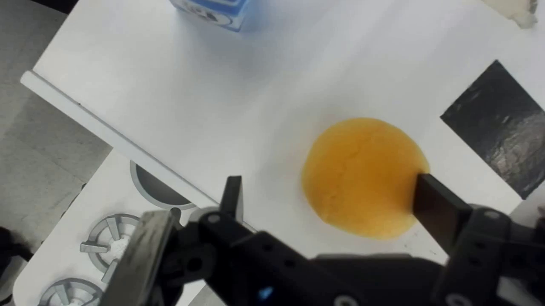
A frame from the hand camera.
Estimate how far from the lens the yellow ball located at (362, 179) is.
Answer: It's 6 in away.
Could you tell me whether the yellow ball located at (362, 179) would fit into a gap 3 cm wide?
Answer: nope
